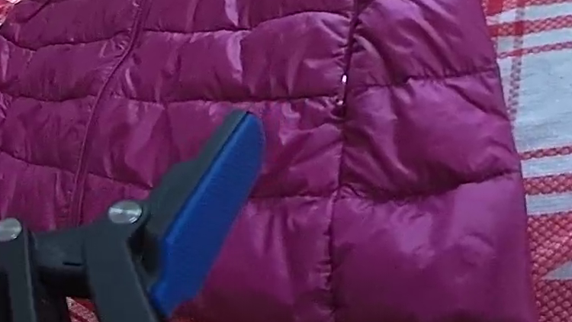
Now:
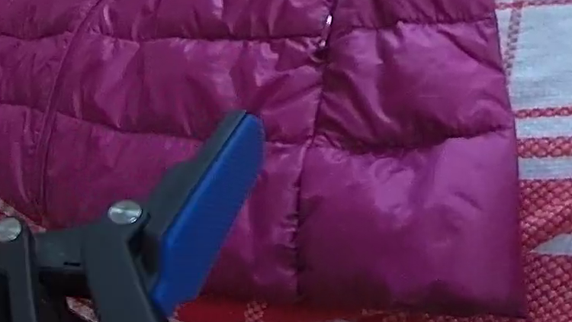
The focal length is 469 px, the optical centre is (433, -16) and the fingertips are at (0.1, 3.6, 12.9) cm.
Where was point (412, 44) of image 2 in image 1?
[423, 99]
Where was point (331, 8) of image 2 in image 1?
[345, 67]
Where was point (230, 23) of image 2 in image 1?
[251, 85]
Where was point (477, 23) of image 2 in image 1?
[480, 74]
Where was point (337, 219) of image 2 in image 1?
[367, 262]
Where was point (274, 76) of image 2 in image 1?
[297, 135]
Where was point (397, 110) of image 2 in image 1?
[413, 161]
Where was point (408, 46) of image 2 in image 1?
[419, 102]
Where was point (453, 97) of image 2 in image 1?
[463, 146]
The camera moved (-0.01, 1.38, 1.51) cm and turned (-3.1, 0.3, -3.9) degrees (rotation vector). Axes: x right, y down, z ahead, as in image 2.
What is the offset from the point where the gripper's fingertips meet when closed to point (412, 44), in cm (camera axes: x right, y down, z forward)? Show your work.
In image 1: (423, 99)
Lens distortion: too large to triangulate
Estimated depth: about 17.3 cm
Right of the camera = (x - centre x) * depth / focal length = (412 - 433) * 17.3 / 469 = -0.8 cm
Down from the camera = (y - centre y) * depth / focal length = (44 - (-16)) * 17.3 / 469 = 2.2 cm
From the fingertips = (right, down, depth) - fingertips = (-0.8, 2.2, 17.3) - (0.1, 3.6, 12.9) = (-0.9, -1.4, 4.4) cm
If I closed now, would that point be between the fingertips? no
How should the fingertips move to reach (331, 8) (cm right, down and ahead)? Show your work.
In image 1: (345, 67)
Lens distortion: too large to triangulate
Estimated depth: about 19.3 cm
Right of the camera = (x - centre x) * depth / focal length = (331 - 433) * 19.3 / 469 = -4.2 cm
Down from the camera = (y - centre y) * depth / focal length = (8 - (-16)) * 19.3 / 469 = 1.0 cm
From the fingertips = (right, down, depth) - fingertips = (-4.2, 1.0, 19.3) - (0.1, 3.6, 12.9) = (-4.3, -2.6, 6.4) cm
If I closed now, would that point be between the fingertips? no
